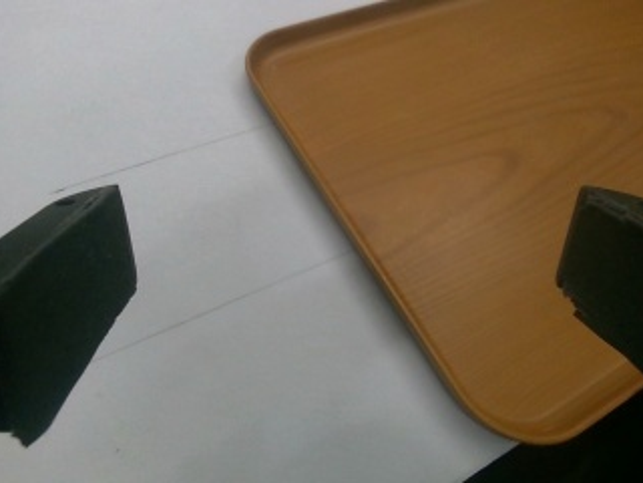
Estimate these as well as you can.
Comparing the point at (236, 115) and the point at (3, 451), the more distant object is the point at (236, 115).
Comparing the point at (489, 63) and the point at (292, 280), the more distant object is the point at (489, 63).
Comparing the point at (33, 337) and the point at (348, 270), the more distant object is the point at (348, 270).
The point at (222, 331) lies at roughly 18.3 centimeters from the camera.
